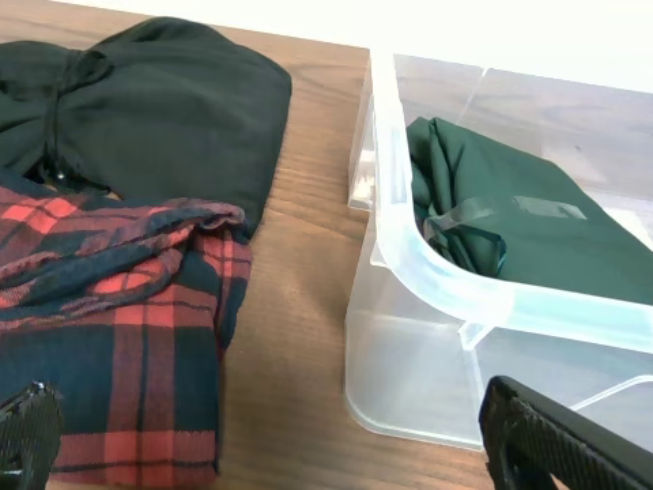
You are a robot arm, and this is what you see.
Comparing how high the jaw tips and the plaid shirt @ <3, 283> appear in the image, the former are lower.
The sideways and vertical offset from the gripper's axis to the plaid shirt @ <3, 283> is 12.4cm left and 3.7cm down.
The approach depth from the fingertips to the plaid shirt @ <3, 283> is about 11.1cm.
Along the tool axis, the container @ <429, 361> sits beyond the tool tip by 6.4cm.
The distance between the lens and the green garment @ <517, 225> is 25.1cm.
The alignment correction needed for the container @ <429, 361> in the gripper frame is 6.6cm right and 4.4cm down.
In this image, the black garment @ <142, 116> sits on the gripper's left.
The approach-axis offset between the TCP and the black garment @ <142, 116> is 25.5cm.
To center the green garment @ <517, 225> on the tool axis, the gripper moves 14.7cm right and 2.8cm down.
